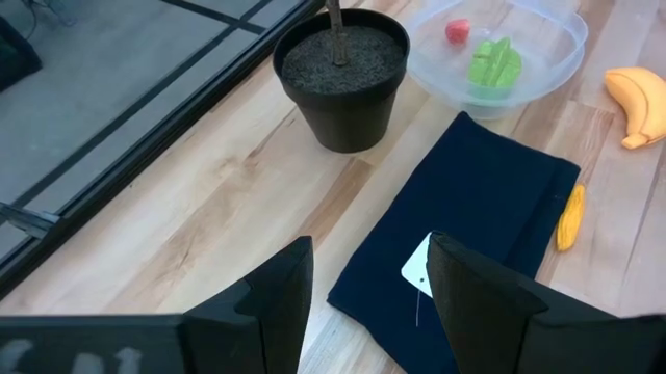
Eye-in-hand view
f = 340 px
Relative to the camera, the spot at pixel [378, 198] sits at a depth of 324 mm.
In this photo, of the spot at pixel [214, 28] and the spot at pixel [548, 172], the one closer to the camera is the spot at pixel [548, 172].
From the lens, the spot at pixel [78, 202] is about 347 mm away.
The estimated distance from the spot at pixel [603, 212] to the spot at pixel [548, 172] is 53 mm.
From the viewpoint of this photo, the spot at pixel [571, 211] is 285 mm away.
